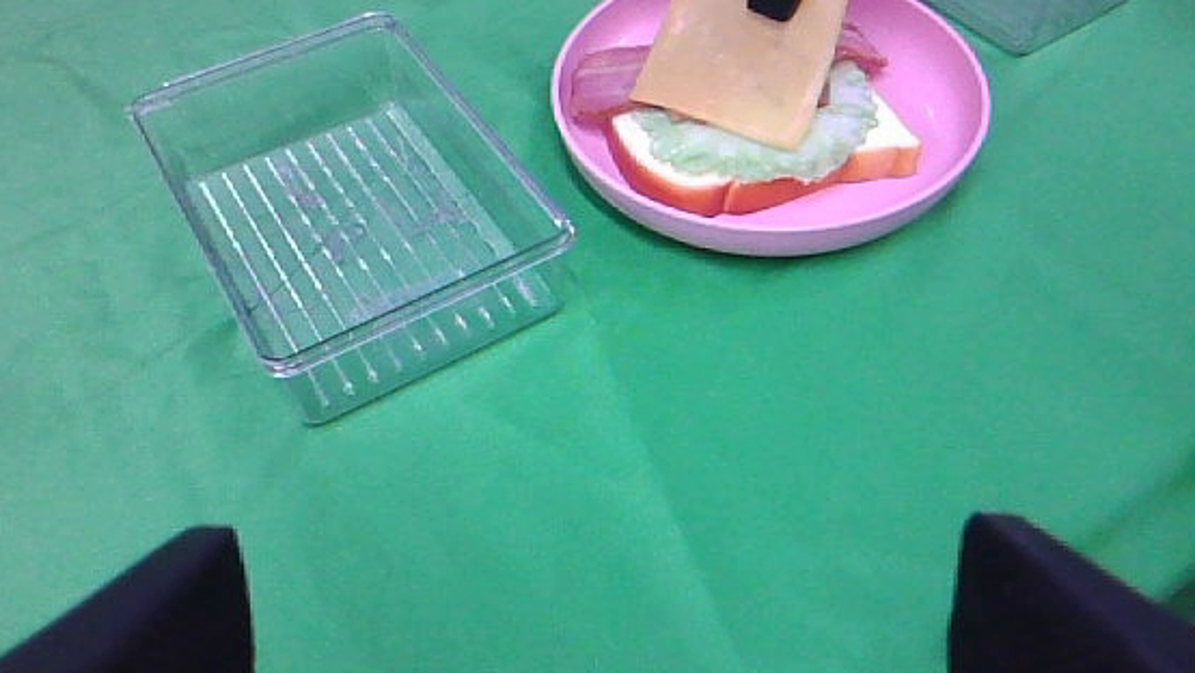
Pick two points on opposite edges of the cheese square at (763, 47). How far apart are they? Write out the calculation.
Actual size: about 8.4 cm
Edge pixels: (665, 17), (828, 68)
Apparent size = sqrt((828 - 665)^2 + (68 - 17)^2) = 171 px
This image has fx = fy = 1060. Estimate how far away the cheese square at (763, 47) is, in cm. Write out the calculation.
Depth = focal length * actual size / apparent size = 1060 * 8.4 / 171 = 52.1 cm
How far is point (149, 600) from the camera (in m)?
0.097
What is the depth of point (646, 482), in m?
0.412
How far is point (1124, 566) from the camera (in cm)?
39.0
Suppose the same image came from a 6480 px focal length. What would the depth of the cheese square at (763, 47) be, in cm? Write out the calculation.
Depth = focal length * actual size / apparent size = 6480 * 8.4 / 171 = 318.3 cm
